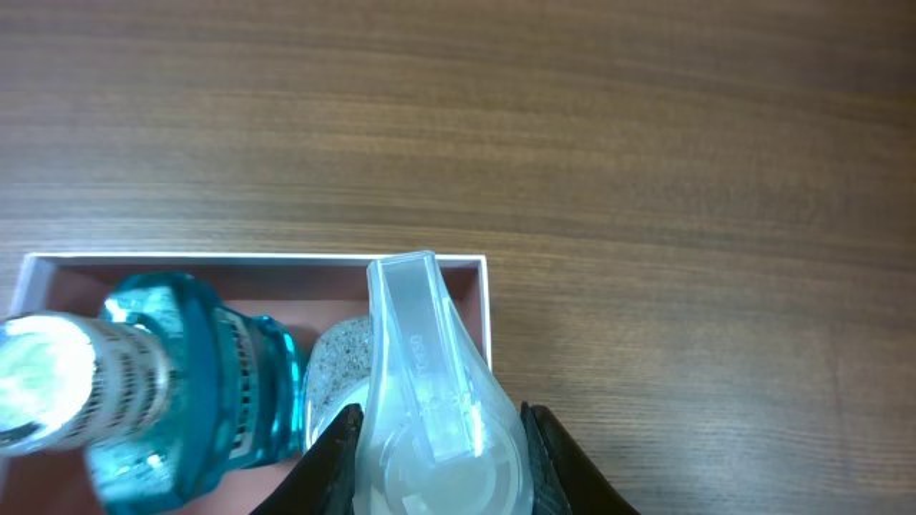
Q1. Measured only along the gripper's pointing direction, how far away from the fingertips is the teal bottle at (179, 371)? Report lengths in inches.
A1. approximately 1.6 inches

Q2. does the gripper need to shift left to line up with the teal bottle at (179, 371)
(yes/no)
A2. yes

